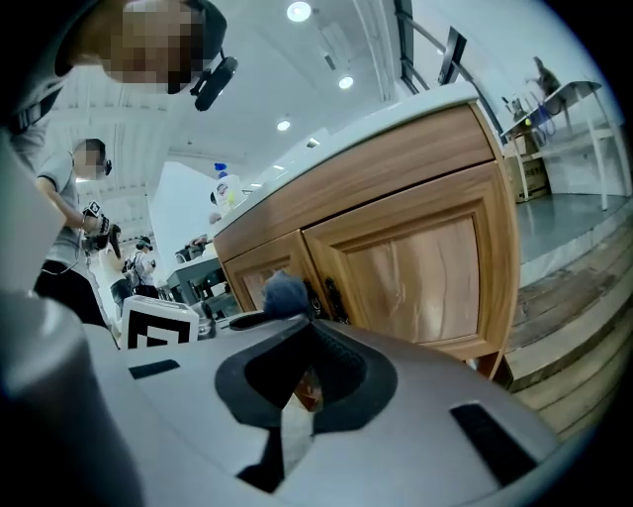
<question>Compute the depth of the point at x=287, y=201 in camera coordinates. Report lengths in centimetres. Return JSON.</question>
<answer>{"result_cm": 22.9}</answer>
<question>How far into the scene is the point at x=386, y=322, counting from the camera (centimetres)? Return JSON.</question>
<answer>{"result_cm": 20.9}</answer>
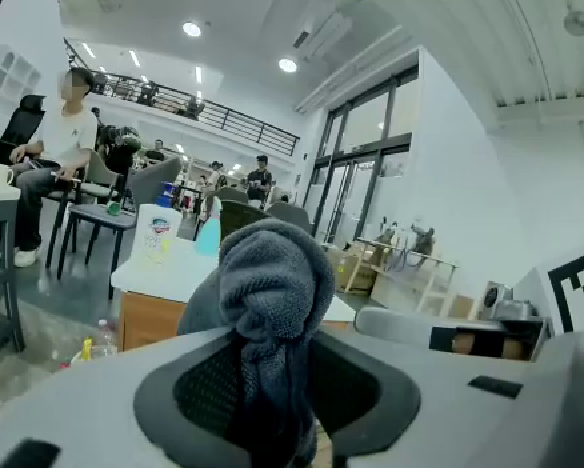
<question>Compute the depth of the point at x=239, y=275 in camera coordinates. Report lengths in centimetres. Return JSON.</question>
<answer>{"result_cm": 8.6}</answer>
<question>How far into the scene is the point at x=180, y=356, counting from the camera (centimetres)? Return JSON.</question>
<answer>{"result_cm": 6.0}</answer>
